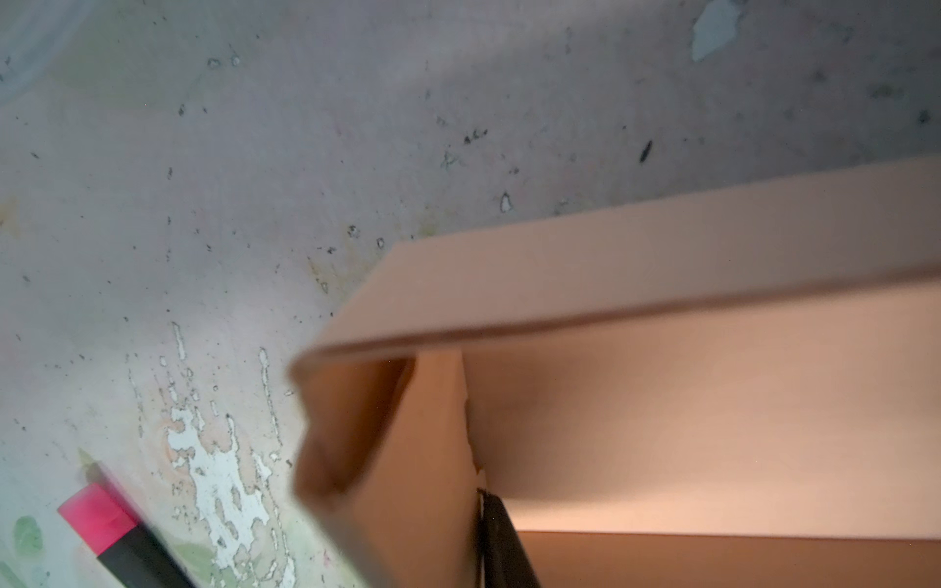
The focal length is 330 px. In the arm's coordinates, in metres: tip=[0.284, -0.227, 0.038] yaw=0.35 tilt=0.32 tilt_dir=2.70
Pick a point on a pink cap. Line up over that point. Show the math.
Pink cap: pixel (89, 511)
Going straight down, the gripper lands at: (476, 444)
Error right in the image ≈ -0.206 m
Error up in the image ≈ -0.064 m
Image right, in the arm's axes = (cos(yaw), sin(yaw)) = (cos(0.35), sin(0.35)) = (0.939, 0.343)
Image up, in the arm's axes = (-sin(yaw), cos(yaw)) = (-0.343, 0.939)
Move = error right · image right + error up · image up = -0.206 · (0.939, 0.343) + (-0.064) · (-0.343, 0.939) = (-0.171, -0.131) m
Goal = tip + move = (0.284, -0.227) + (-0.171, -0.131) = (0.113, -0.358) m
Length of the move = √((-0.171)² + (-0.131)²) = 0.215 m
Lined up before the move (within 0.02 m)? 0.215 ≥ 0.02, so no
